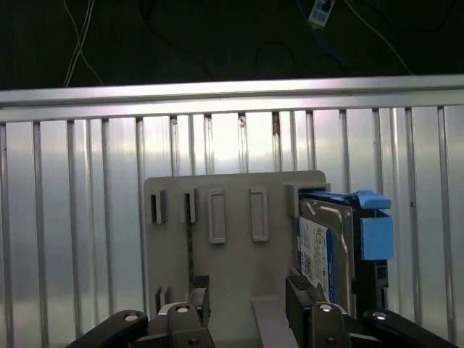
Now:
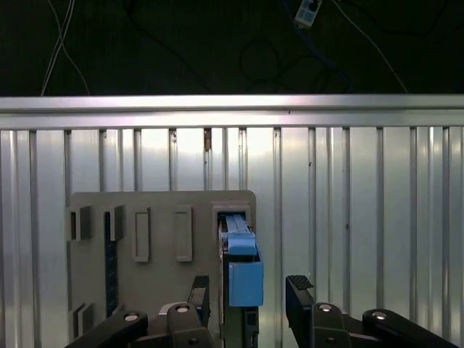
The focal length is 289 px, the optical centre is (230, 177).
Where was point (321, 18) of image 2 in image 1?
[333, 18]
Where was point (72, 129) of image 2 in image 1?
[143, 116]
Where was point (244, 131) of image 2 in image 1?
[310, 114]
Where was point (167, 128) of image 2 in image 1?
[236, 113]
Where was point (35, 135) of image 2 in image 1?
[107, 124]
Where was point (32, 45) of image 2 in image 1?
[51, 53]
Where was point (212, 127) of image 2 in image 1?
[280, 111]
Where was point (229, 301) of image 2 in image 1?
[361, 254]
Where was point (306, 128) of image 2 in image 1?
[370, 109]
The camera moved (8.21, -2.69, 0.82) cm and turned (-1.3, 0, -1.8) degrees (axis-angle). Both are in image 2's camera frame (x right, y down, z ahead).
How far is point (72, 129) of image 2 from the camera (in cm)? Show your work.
Same point in image 1: (143, 116)
Lens distortion: small
Without the rotation = (143, 116) rotated by (1.3, 0, 1.8) degrees = (145, 106)
Parallax in x = 145 - 72 = 73 px
Pixels from centre = 145 - 230 = -85 px
Depth = (focal length * move right - pixels from centre * move ahead) / parallax = (289 * 8.21 - (-85) * 0.82) / 73 = (2372.69 - (-69.7)) / 73 = 2442.39 / 73 = 33.5 cm
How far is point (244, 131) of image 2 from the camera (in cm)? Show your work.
Same point in image 1: (310, 114)
Lens distortion: small
Without the rotation = (310, 114) rotated by (1.3, 0, 1.8) degrees = (312, 110)
Parallax in x = 312 - 244 = 68 px
Pixels from centre = 312 - 230 = 82 px
Depth = (focal length * move right - pixels from centre * move ahead) / parallax = (289 * 8.21 - 82 * 0.82) / 68 = (2372.69 - 67.24) / 68 = 2305.45 / 68 = 33.9 cm
